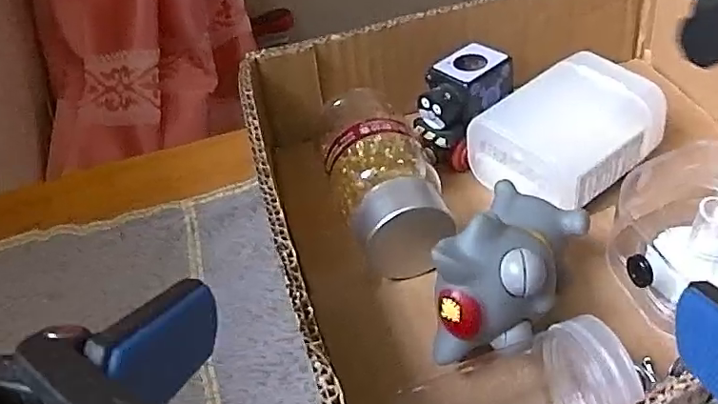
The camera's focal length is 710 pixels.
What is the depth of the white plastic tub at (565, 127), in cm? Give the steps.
Real size: about 6.6 cm
Edges: (531, 79), (606, 189)
Size in pixels = sqrt((606 - 531)^2 + (189 - 79)^2) = 133 px
Depth = focal length * real size / size in pixels = 710 * 6.6 / 133 = 35.2 cm
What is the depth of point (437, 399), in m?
0.251
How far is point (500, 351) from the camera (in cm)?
24.9
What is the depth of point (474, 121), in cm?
33.1
